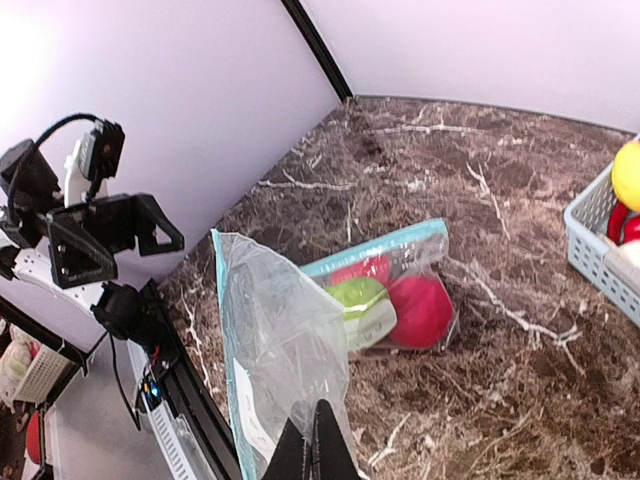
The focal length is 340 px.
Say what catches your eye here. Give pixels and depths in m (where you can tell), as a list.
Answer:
- light-blue slatted basket (600, 250): 0.235 m
- empty clear zip-top bag (279, 340)

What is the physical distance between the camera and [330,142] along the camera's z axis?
76.2cm

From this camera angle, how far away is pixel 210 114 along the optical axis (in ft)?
2.423

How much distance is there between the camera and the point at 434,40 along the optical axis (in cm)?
57.1

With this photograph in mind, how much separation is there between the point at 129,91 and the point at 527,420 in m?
0.850

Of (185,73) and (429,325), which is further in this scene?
(185,73)

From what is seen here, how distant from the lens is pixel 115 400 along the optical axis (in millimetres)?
559

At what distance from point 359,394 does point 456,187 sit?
32.9 cm

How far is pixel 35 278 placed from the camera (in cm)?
47.3

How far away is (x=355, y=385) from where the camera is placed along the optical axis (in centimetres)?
37.4

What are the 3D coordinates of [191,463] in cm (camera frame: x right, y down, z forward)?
(-16.9, 31.5, 39.5)

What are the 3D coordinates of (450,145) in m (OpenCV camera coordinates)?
(0.245, -0.167, 0.552)

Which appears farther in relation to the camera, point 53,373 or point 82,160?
point 53,373

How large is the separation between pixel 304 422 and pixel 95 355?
85.5cm

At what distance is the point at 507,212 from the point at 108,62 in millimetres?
778

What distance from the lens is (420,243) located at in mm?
281

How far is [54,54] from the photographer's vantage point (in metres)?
0.486

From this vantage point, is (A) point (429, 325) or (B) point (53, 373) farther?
(B) point (53, 373)
